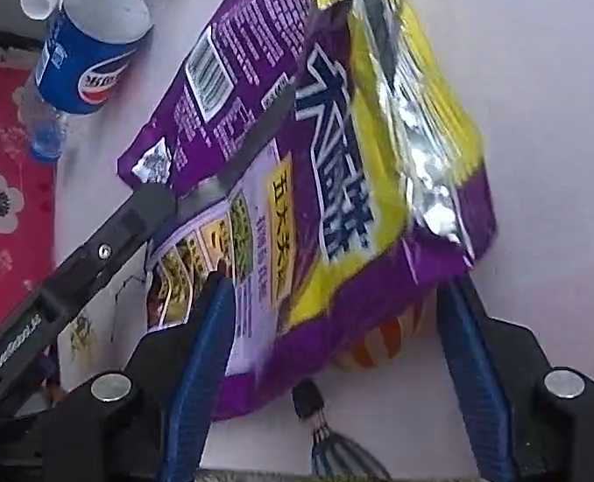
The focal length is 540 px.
Between the spot at (552, 265) and the spot at (457, 64), what's closest to the camera? Answer in a sentence.
The spot at (552, 265) is closer.

Say the depth of the spot at (152, 434). Use metres. Roughly is fine. Answer in a sentence.
The depth is 0.08 meters.

Estimate the distance between the camera and the spot at (10, 435). Use metres. Roughly is fine. Tell me briefly.
Somewhere near 0.08 meters.

Which object has the greater depth, the spot at (113, 475) or the spot at (46, 192)? Answer in a sentence.
It would be the spot at (46, 192).

From where this photo was taken, how far away is the spot at (60, 63) in metres? Roughly is fine. Tell me briefly.
0.30 meters from the camera.

